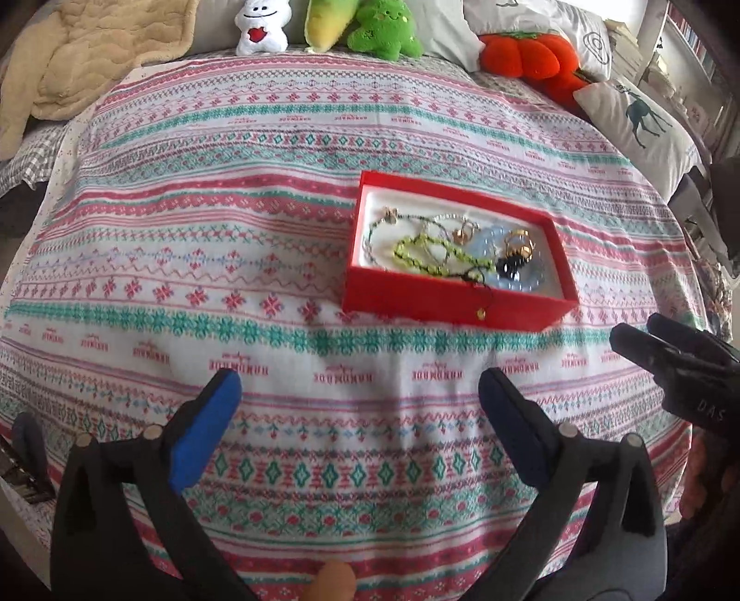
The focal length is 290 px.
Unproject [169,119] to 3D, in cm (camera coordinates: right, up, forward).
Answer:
(-27.8, 25.4, 29.4)

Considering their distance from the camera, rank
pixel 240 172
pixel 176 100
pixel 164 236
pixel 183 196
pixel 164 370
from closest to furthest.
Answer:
1. pixel 164 370
2. pixel 164 236
3. pixel 183 196
4. pixel 240 172
5. pixel 176 100

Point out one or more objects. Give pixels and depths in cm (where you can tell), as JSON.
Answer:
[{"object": "green beaded bracelet", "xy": [419, 251]}, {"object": "red box", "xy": [444, 301], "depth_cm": 18.3}, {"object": "small gold charm", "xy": [480, 314], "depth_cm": 18.5}, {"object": "patterned bedspread", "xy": [231, 222], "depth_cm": 21.5}]

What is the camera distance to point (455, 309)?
0.623 feet

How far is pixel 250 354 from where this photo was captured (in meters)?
0.174

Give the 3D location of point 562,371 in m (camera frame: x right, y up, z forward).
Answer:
(0.181, -0.071, 0.198)

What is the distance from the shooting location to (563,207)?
0.299 metres

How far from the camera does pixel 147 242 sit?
0.192 meters

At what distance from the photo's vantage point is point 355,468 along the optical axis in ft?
0.512

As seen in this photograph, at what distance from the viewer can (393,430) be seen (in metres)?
0.170

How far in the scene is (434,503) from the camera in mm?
139

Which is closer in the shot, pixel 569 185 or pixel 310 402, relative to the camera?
pixel 310 402

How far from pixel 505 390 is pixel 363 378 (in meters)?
0.114

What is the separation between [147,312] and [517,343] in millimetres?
291

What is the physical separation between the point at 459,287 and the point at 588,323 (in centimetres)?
18.9

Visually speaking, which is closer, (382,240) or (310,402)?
(310,402)

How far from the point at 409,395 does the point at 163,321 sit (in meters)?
0.179

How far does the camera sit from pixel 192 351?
6.50 inches
